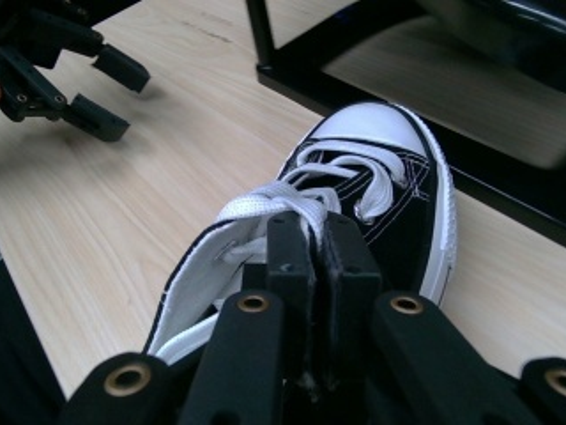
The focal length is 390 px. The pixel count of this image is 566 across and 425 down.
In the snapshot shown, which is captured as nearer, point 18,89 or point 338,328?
point 338,328

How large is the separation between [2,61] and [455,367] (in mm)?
305

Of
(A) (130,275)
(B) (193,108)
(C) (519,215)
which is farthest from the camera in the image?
(B) (193,108)

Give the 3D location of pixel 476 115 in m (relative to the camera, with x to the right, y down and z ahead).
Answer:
(0.130, -0.065, 0.261)

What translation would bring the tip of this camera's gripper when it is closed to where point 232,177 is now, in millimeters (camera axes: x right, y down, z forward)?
(-40, -30, 154)

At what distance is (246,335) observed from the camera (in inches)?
2.45

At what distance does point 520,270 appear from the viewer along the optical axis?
0.633 feet

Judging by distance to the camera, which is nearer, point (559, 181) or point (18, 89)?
point (559, 181)

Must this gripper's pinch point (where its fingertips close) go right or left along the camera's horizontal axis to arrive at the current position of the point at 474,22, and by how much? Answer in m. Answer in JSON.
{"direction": "right", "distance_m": 0.068}

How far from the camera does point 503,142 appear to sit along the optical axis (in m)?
0.244

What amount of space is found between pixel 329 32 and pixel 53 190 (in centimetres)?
26.6

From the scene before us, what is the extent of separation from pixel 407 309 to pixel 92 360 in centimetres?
19.0

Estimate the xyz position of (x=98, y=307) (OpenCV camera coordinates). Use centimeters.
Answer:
(-10.8, 5.6, 22.1)

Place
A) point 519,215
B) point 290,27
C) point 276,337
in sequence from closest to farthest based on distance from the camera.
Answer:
point 276,337 → point 519,215 → point 290,27

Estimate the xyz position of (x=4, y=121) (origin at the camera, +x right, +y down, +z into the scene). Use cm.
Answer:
(-27.8, -9.1, 37.2)

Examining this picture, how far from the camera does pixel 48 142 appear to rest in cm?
33.3

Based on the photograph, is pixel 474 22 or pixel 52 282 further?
pixel 52 282

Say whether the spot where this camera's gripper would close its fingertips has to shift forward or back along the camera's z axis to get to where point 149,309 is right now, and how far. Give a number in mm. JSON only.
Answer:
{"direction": "forward", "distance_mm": 102}

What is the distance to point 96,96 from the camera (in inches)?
14.48

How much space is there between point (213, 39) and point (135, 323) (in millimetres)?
300

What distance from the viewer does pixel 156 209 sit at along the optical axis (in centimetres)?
26.0

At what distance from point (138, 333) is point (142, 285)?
3.0 centimetres

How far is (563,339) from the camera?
171mm

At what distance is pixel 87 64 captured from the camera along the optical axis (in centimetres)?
41.2

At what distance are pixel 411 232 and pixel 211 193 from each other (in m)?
0.152

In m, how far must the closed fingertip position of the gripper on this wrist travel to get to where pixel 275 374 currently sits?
0.061

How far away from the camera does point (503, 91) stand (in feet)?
0.891
